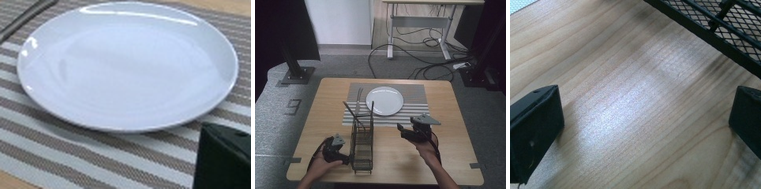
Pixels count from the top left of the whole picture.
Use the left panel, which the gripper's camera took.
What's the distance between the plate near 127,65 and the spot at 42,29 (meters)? 0.100 m
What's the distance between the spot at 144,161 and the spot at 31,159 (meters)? 0.087 m
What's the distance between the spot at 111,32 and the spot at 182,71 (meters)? 0.093 m
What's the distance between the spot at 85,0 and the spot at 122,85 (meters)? 0.181 m
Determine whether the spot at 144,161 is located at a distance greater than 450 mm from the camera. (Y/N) N
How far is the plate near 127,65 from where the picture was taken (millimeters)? 366 mm
